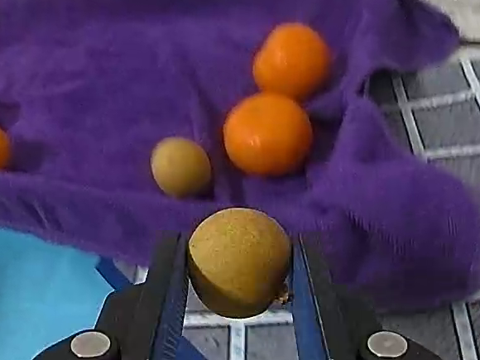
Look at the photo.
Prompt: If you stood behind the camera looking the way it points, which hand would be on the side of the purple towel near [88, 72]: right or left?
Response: Left.

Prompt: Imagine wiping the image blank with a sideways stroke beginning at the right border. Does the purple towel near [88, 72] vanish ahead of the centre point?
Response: No.

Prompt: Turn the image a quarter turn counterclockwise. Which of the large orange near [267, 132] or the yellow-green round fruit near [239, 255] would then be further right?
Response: The yellow-green round fruit.

